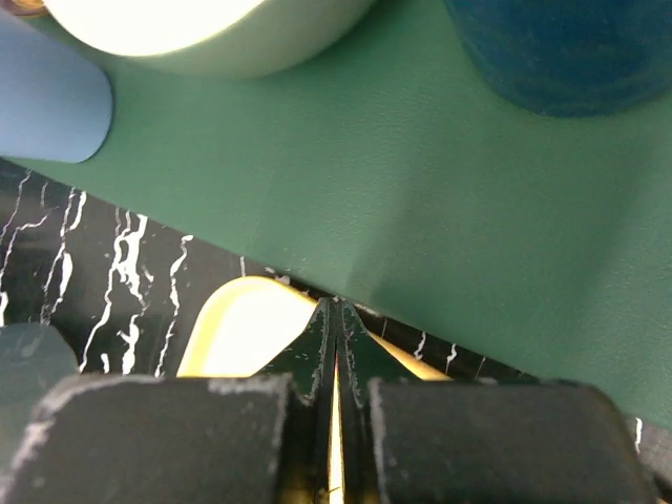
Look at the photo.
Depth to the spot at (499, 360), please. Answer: The spot at (499, 360) is at a depth of 6.0 inches.
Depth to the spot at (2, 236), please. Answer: The spot at (2, 236) is at a depth of 11.2 inches.
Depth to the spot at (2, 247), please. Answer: The spot at (2, 247) is at a depth of 11.2 inches.
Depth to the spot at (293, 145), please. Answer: The spot at (293, 145) is at a depth of 7.4 inches.
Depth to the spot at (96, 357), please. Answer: The spot at (96, 357) is at a depth of 9.6 inches.
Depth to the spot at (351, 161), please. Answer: The spot at (351, 161) is at a depth of 6.9 inches.
